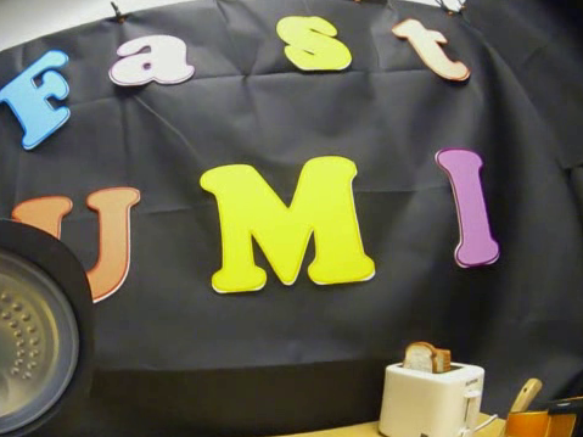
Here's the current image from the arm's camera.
1. Going by depth from the camera, is point (225, 365) the nearer one relative to point (274, 107)? Answer in JSON.
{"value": true}
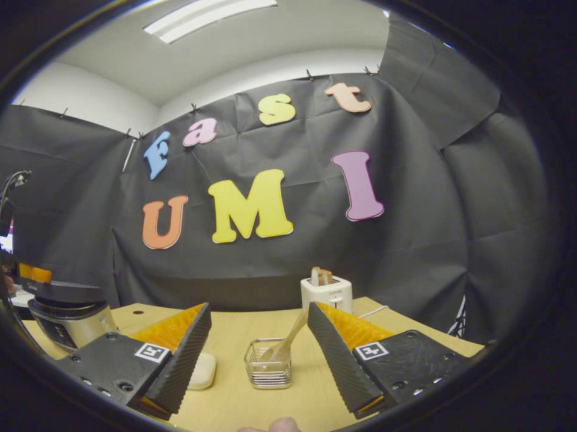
2. Going by depth from the camera, is point (147, 146) the nearer one relative to point (232, 185)? Answer in JSON.
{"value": false}
